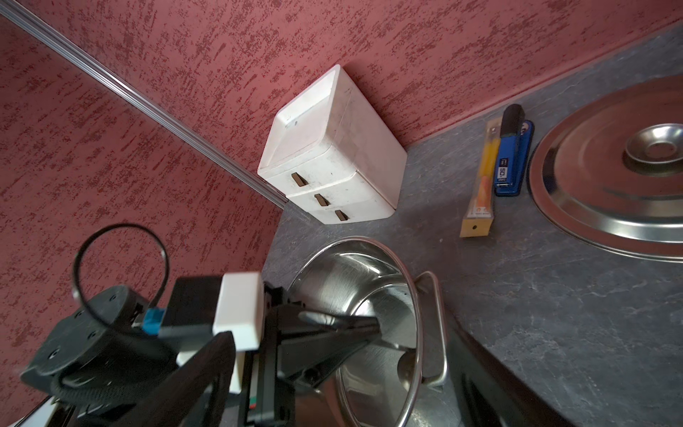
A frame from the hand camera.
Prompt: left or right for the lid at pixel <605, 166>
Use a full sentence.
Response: To reach the lid at pixel <605, 166>, the hand has to go right.

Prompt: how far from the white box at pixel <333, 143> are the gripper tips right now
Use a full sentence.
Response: From the end effector fingertips to the white box at pixel <333, 143> it is 39.2 centimetres.

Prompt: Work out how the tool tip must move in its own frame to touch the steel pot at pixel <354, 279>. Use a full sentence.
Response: Shift 3.0 centimetres to the right, 23.4 centimetres down and 29.7 centimetres forward.

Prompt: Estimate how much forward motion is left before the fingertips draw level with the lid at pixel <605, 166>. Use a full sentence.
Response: The forward distance from the fingertips along the approach axis to the lid at pixel <605, 166> is 25.9 centimetres.

